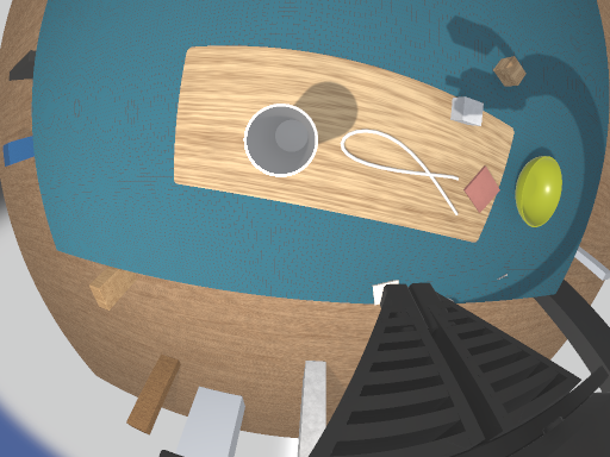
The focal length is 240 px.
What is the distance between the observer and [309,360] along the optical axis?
1.84 metres

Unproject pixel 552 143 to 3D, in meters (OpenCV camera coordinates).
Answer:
(0.532, -0.183, 0.290)

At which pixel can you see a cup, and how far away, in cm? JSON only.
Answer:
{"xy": [280, 139], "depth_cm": 33.8}

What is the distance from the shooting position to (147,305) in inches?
67.38

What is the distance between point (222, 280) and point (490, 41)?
69.9 centimetres

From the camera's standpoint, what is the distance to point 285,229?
0.41m

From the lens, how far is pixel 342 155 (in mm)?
347

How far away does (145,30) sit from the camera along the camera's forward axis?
0.26 m

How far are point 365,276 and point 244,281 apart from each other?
0.24 meters

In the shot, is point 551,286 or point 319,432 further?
point 319,432

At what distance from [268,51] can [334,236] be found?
0.32 m

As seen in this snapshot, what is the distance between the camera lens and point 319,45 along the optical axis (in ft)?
0.92

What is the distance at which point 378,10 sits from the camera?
0.24 meters

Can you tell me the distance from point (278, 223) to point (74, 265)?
2685 millimetres

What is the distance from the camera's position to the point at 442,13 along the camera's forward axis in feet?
0.75

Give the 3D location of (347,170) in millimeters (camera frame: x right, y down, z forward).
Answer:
(65, -89, 357)

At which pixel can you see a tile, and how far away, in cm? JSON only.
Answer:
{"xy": [481, 189], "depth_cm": 34.5}

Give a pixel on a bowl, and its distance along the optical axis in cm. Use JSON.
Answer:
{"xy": [539, 191], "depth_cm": 33.2}

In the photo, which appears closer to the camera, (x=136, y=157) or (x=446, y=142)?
(x=446, y=142)

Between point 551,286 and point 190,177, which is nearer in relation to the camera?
point 190,177

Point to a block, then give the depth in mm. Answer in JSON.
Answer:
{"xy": [467, 111], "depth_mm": 267}
